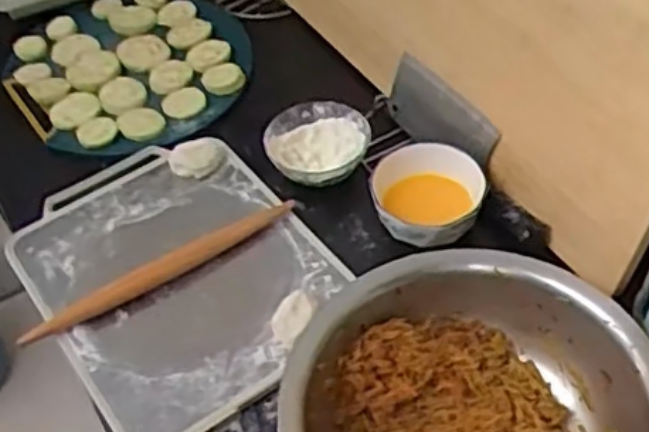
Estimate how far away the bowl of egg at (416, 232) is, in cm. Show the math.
Opposite edges: (369, 187), (487, 187)
Actual size ≈ 13.1 cm
Size in pixels = 487 − 369 = 118 px
Focal length ≈ 800 px
Depth = focal length × actual size / size in pixels = 800 × 13.1 / 118 = 88.8 cm
